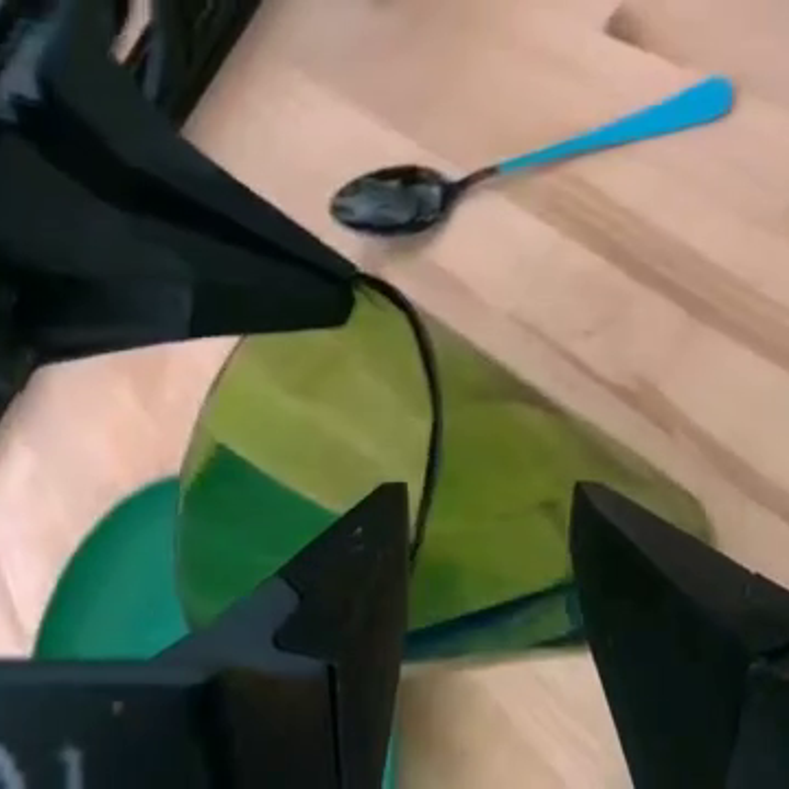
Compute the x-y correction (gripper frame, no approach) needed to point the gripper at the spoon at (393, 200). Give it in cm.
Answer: left: 3.1cm, then up: 2.8cm
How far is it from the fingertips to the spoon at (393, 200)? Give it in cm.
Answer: 28.3cm
